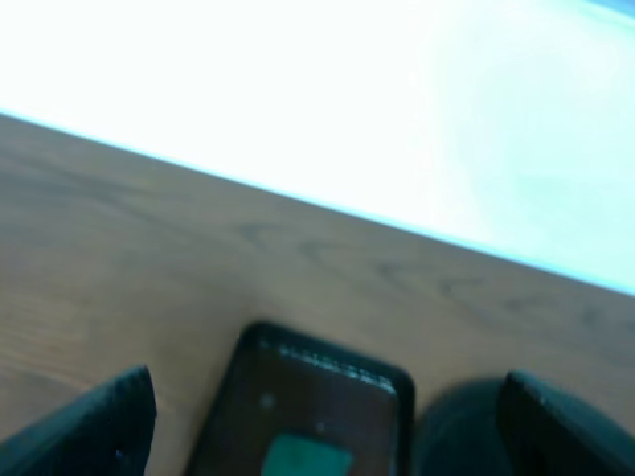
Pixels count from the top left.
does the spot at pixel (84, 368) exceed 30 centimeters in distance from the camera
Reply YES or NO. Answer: YES.
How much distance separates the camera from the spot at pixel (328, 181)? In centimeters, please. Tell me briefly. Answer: Around 62.1 centimeters.
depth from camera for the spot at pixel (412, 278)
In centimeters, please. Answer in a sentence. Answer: The depth is 59.2 centimeters.
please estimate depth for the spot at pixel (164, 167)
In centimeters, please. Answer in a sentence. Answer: The camera is 60.8 centimeters from the spot at pixel (164, 167).
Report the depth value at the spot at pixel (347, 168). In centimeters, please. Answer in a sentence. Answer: It's roughly 60.3 centimeters from the lens.
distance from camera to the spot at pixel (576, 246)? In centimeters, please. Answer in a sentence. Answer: That's 65.9 centimeters.
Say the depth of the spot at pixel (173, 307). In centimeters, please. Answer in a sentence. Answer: It's about 46.3 centimeters away.
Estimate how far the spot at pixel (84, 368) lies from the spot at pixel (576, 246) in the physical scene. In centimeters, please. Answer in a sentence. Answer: They're about 68.1 centimeters apart.
